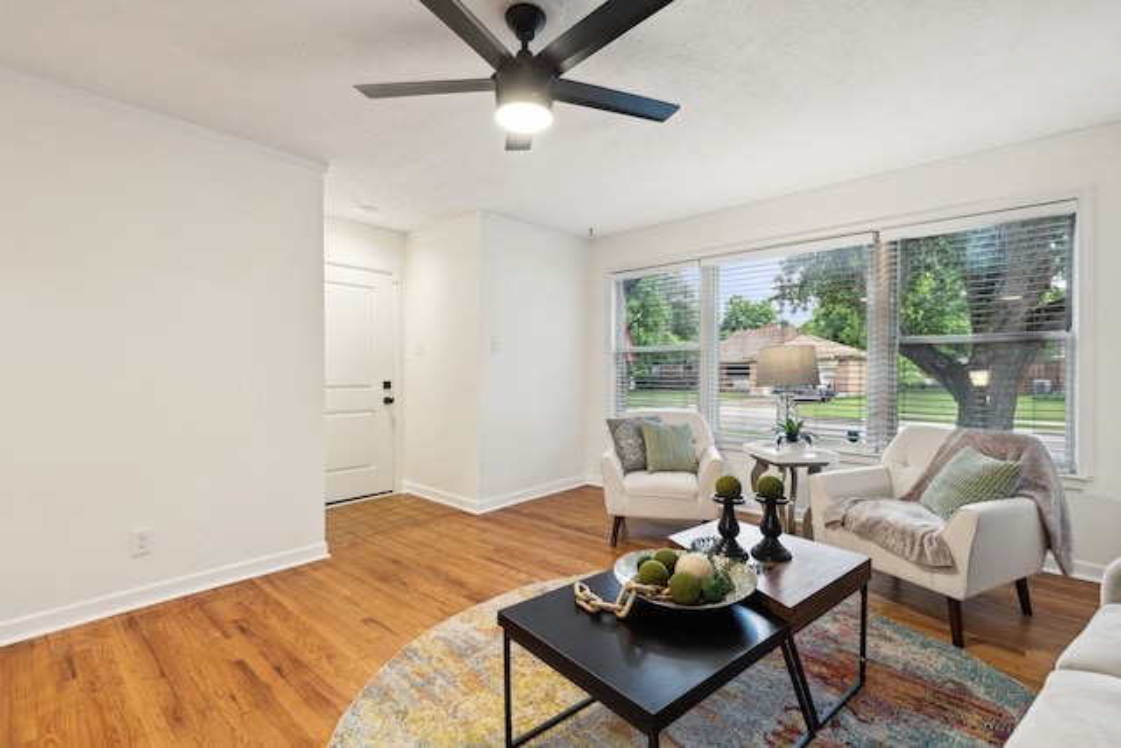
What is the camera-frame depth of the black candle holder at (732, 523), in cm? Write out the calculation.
Edges: (731, 496), (731, 559)
True size across the line of sight ≈ 23.9 cm
Size in the image = 559 - 496 = 63 px
Focal length ≈ 540 px
Depth = focal length · true size / size in the image = 540 · 23.9 / 63 = 204.9 cm
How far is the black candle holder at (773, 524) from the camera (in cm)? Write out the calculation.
Edges: (776, 497), (770, 563)
True size across the line of sight ≈ 25.5 cm
Size in the image = √((776 - 770)² + (563 - 497)²) = 66 px
Depth = focal length · true size / size in the image = 540 · 25.5 / 66 = 208.6 cm
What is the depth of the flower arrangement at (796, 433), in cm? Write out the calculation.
Edges: (775, 438), (817, 436)
True size across the line of sight ≈ 28.5 cm
Size in the image = √((817 - 775)² + (438 - 436)²) = 42 px
Depth = focal length · true size / size in the image = 540 · 28.5 / 42 = 366.4 cm
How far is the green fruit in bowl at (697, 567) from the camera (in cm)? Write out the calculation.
Edges: (676, 563), (715, 571)
True size across the line of sight ≈ 12.0 cm
Size in the image = √((715 - 676)² + (571 - 563)²) = 40 px
Depth = focal length · true size / size in the image = 540 · 12.0 / 40 = 162.0 cm
